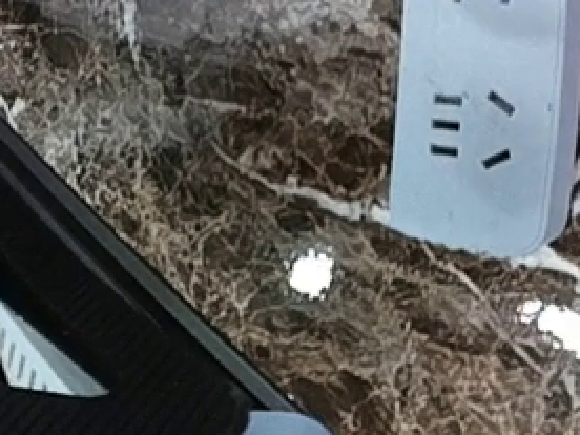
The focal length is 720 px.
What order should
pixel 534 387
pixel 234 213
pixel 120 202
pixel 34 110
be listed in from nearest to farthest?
pixel 534 387
pixel 234 213
pixel 120 202
pixel 34 110

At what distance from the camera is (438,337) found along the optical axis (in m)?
0.214

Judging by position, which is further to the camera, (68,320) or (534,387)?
(534,387)

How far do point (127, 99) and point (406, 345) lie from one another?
0.151 m

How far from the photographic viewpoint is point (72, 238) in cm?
32.0

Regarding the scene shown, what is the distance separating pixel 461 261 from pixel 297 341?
69mm

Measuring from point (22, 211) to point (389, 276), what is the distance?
143 mm

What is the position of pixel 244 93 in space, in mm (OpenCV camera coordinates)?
(-16, -43, 250)

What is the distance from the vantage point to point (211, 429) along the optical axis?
76 mm

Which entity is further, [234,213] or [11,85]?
[11,85]

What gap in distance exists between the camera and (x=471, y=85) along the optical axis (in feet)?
0.559

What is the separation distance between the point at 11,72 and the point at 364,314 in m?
0.223

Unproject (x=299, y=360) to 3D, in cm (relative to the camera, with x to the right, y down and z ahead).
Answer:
(0.4, 5.0, 24.8)

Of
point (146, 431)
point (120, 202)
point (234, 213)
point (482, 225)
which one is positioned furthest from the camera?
point (120, 202)

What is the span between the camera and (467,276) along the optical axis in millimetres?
206

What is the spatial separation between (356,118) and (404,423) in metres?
0.098

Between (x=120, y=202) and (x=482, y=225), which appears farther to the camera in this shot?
(x=120, y=202)

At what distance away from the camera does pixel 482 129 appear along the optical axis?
0.559 ft

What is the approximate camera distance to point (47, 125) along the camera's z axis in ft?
1.062

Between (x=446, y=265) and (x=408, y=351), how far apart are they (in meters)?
0.031

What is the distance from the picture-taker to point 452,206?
0.178 m

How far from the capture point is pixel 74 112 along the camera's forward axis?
31.0 cm

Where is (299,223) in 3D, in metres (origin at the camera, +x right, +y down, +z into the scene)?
(0.003, 0.002, 0.241)
